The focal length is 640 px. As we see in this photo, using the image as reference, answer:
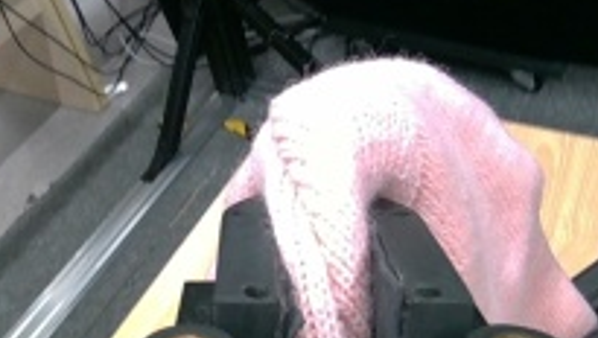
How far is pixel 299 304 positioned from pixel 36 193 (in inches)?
60.31

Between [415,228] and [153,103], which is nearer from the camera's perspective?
[415,228]

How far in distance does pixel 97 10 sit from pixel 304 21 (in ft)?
2.390

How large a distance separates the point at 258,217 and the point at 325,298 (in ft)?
0.070

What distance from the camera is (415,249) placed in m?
0.090

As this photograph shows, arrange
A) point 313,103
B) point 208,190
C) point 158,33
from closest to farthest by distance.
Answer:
1. point 313,103
2. point 208,190
3. point 158,33

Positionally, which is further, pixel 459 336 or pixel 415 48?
pixel 415 48

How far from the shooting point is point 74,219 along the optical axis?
4.597 feet

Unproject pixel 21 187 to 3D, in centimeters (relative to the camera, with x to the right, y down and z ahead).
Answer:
(-68.0, 4.6, 150.5)

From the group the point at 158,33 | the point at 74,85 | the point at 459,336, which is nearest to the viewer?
the point at 459,336

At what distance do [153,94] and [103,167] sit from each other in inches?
11.08

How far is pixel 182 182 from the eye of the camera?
145.0cm

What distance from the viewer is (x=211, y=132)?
156.8 centimetres

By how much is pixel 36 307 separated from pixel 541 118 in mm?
1147

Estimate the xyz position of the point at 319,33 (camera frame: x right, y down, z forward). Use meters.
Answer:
(0.051, -0.367, 1.764)

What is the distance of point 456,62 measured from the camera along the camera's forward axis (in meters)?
1.580

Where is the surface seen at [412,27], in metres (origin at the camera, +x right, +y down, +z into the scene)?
(0.274, -0.344, 1.603)

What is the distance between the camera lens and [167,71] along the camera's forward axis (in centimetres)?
176.8

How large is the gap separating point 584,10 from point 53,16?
118.5 centimetres

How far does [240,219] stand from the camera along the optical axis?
0.101 m

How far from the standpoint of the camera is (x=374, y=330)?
0.089 meters

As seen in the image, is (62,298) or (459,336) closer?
(459,336)

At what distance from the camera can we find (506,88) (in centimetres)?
151.7
